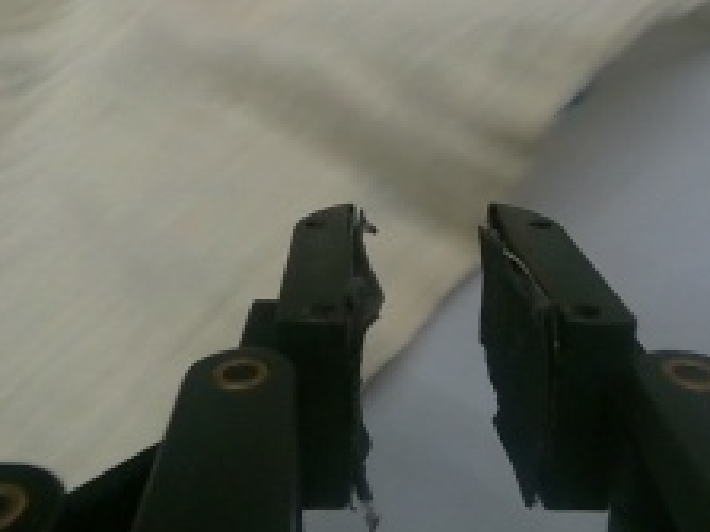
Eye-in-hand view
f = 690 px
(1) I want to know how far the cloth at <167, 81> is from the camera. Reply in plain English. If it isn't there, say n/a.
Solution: It's 19.7 cm away.
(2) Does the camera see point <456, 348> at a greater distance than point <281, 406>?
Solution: yes
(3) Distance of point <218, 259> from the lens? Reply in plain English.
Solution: Around 17.1 cm.
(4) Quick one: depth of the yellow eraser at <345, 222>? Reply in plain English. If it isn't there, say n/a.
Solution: n/a
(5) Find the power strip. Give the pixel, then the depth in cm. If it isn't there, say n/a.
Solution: n/a
